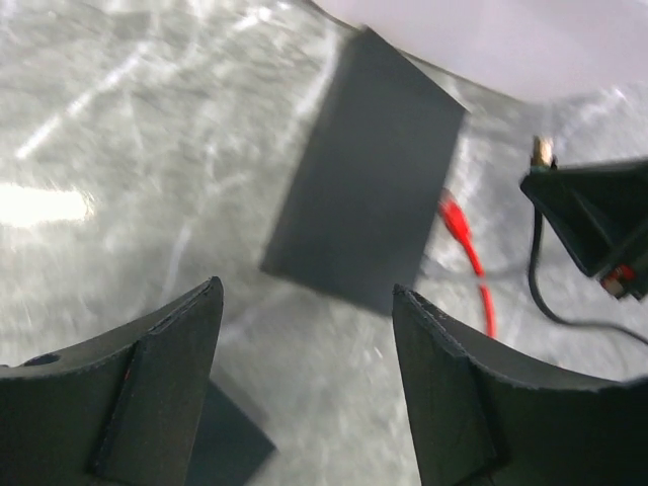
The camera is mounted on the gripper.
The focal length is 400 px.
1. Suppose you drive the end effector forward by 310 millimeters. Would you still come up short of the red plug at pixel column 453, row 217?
no
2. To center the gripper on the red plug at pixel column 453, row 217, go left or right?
right
